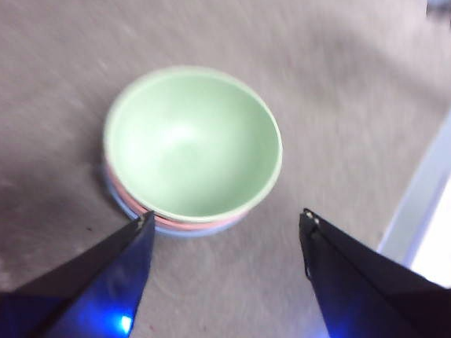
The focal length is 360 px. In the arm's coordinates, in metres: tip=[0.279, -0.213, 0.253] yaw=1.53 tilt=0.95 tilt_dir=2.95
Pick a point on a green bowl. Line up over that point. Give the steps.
Green bowl: at (192, 142)
Going straight down, the gripper lands at: (173, 318)
Error right in the picture ≈ 0.004 m
Error up in the picture ≈ 0.172 m
Picture right, in the arm's axes = (cos(yaw), sin(yaw)) = (cos(1.53), sin(1.53)) = (0.041, 0.999)
Picture up, in the arm's axes = (-sin(yaw), cos(yaw)) = (-0.999, 0.041)
Move = error right · picture right + error up · picture up = 0.004 · (0.041, 0.999) + 0.172 · (-0.999, 0.041) = (-0.172, 0.011) m
New position = tip + move = (0.279, -0.213) + (-0.172, 0.011) = (0.107, -0.202) m
Length of the move = √((-0.172)² + 0.011²) = 0.172 m
Lined up before the move (within 0.02 m)? 0.172 ≥ 0.02, so no
